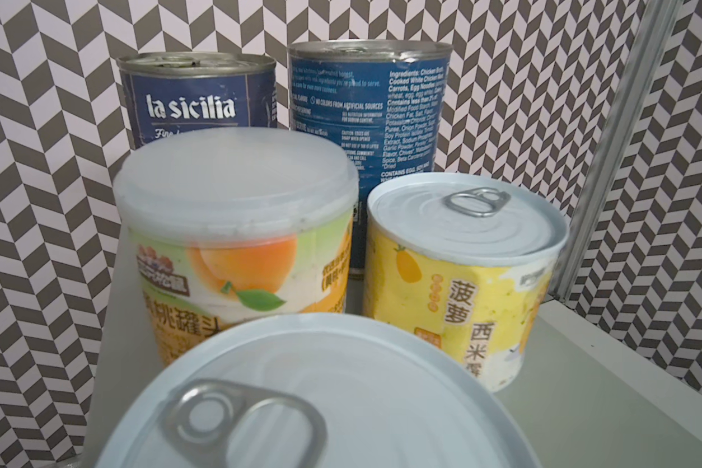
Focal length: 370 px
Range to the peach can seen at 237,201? Around 9.7 cm.
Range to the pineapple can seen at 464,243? Around 13.4 cm.
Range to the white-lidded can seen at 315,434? Around 7.2 cm.
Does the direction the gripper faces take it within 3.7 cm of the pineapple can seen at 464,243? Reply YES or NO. NO.
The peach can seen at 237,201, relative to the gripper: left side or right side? Left.
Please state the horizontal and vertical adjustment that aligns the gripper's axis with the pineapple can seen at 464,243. 5.7 cm right, 2.9 cm up.
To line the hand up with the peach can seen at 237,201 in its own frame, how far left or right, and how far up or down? 1.7 cm left, 5.4 cm up.
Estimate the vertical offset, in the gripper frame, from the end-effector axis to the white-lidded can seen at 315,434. 2.5 cm up.
